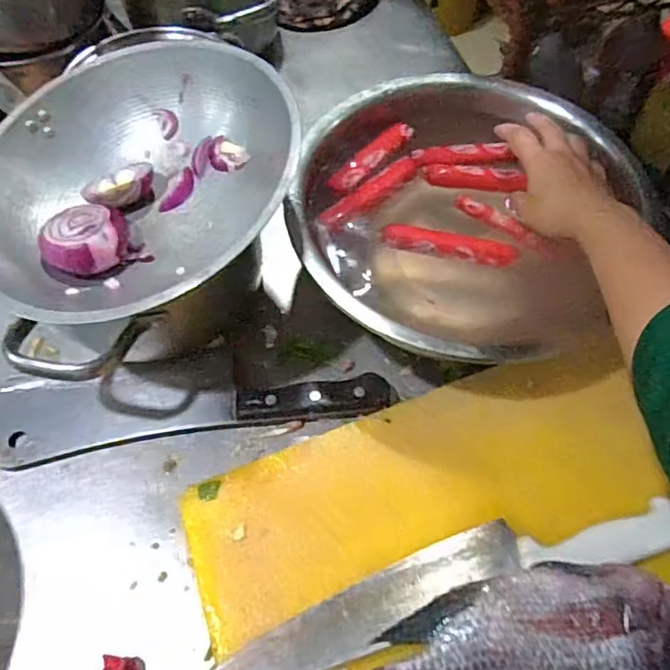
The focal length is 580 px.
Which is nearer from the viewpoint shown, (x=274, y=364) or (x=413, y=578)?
(x=413, y=578)

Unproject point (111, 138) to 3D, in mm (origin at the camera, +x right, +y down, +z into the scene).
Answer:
(-200, -177, 521)

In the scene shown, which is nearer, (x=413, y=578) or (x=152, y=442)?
(x=413, y=578)

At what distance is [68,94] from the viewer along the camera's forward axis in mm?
500

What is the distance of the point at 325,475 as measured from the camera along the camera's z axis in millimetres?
462

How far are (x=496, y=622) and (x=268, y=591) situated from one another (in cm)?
15.7

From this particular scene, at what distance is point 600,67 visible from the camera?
3.488 feet

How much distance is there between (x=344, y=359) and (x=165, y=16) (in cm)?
49.6

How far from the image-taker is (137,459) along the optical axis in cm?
50.7

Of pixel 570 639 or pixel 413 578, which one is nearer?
pixel 570 639

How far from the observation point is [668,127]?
3.217ft

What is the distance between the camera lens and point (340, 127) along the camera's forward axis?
0.547 m

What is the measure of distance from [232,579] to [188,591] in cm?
4.5

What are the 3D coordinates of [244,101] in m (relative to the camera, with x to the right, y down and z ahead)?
(-0.078, -0.201, 0.486)

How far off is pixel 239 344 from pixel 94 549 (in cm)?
19.5

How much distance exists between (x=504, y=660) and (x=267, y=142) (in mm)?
419

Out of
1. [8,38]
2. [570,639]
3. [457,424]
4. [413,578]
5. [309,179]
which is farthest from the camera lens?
[8,38]

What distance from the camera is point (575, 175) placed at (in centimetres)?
44.5

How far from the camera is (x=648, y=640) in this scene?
1.190 ft

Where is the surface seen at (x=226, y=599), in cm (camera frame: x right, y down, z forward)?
(-7.4, 18.2, 42.8)

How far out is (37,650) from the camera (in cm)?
44.2

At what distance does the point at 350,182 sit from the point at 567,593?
0.379m

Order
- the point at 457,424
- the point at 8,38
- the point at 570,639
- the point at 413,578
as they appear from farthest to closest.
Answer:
the point at 8,38, the point at 457,424, the point at 413,578, the point at 570,639
